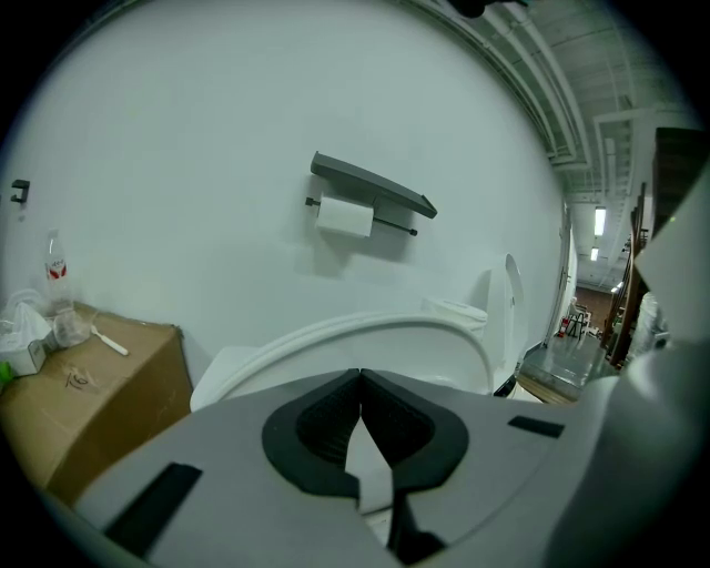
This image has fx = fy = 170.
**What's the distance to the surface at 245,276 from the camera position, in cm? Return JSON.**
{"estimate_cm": 32.1}

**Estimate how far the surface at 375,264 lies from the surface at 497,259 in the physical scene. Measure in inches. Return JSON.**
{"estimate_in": 23.8}

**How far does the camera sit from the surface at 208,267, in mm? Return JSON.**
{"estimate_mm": 289}

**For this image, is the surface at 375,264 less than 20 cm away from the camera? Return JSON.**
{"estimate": false}

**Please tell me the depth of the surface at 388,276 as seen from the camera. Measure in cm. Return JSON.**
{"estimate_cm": 43.9}

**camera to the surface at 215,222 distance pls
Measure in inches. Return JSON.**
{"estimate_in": 10.9}

